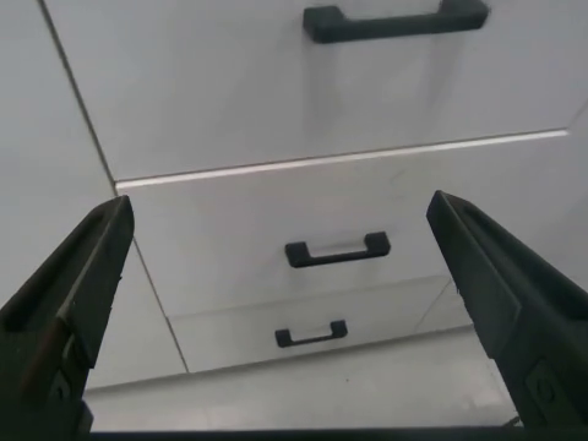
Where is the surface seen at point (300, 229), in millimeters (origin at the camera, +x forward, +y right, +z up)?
(392, 5, -9)

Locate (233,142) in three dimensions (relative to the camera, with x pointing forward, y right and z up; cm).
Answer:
(29.1, -4.5, 5.7)

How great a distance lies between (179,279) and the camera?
0.406 m

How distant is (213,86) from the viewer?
253 mm

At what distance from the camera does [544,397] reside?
8.3cm

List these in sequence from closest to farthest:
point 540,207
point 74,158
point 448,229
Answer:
point 448,229 < point 74,158 < point 540,207

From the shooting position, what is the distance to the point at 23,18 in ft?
0.632

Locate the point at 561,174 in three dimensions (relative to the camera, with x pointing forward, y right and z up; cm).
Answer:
(43.6, 27.3, 4.7)

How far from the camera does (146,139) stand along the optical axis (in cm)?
26.9

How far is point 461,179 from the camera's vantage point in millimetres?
395

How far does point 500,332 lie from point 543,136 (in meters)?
0.347

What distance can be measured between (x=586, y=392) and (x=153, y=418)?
28.73 inches

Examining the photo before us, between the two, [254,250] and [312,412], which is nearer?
[254,250]

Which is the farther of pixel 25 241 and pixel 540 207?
pixel 540 207

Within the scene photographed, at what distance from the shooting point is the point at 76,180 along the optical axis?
279 mm

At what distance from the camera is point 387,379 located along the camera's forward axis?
758 millimetres

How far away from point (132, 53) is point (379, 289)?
42.1 cm

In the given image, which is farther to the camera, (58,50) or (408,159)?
(408,159)

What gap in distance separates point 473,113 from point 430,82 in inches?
2.32

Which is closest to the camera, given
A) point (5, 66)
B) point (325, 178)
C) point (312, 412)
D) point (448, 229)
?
point (448, 229)

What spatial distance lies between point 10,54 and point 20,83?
1.8 cm

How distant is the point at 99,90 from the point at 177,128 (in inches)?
2.15

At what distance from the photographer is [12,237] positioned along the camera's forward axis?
303mm
